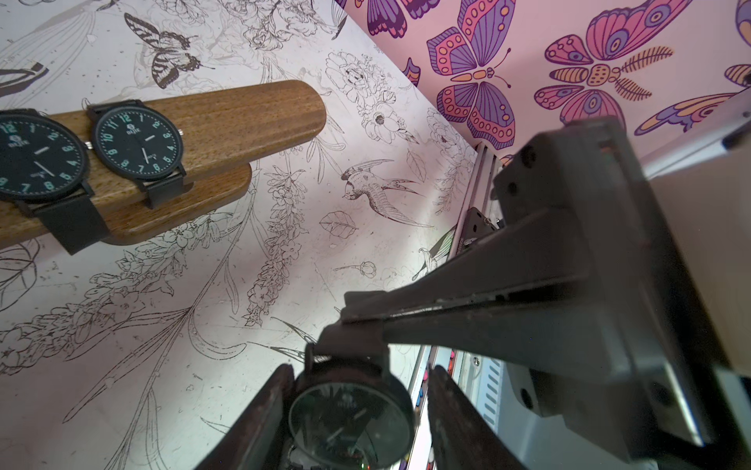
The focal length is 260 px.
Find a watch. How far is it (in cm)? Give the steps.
Location: (137, 141)
Edges: (114, 172), (167, 118)
Span in the image = sqrt((167 - 114)^2 + (172 - 118)^2) = 76 px
True span ≈ 4.1 cm
Distance = focal length * true span / span in the image = 260 * 4.1 / 76 = 14.0 cm
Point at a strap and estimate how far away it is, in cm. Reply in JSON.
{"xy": [71, 219], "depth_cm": 13.5}
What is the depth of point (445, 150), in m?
0.501
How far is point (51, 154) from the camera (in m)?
0.129
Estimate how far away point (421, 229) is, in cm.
38.3
